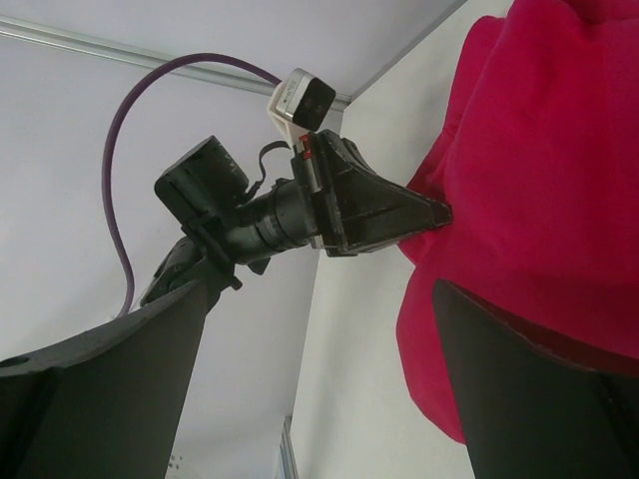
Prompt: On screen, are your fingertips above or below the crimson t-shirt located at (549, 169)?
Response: below

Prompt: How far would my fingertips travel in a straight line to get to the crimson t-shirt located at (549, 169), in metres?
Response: 0.155 metres

